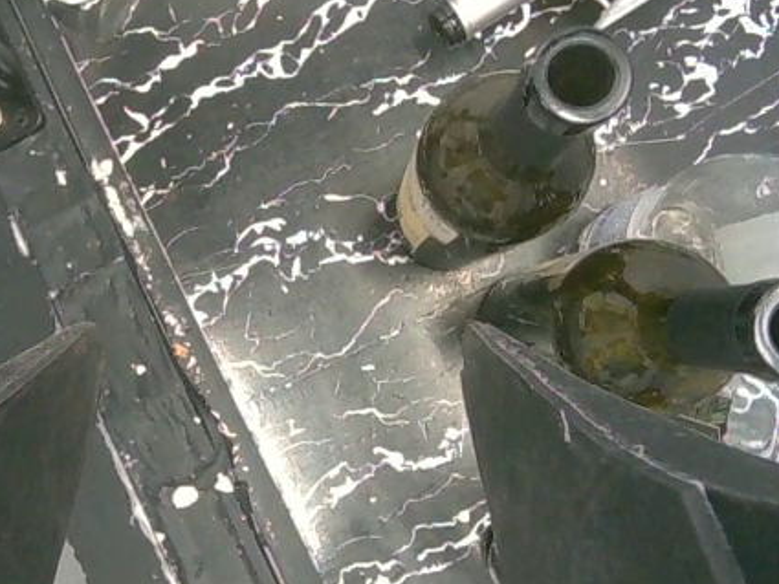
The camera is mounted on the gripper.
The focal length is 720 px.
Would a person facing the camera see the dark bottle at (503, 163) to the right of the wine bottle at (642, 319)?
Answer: Yes.
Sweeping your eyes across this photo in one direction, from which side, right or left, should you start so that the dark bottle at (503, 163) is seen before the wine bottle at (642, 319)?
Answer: Left.
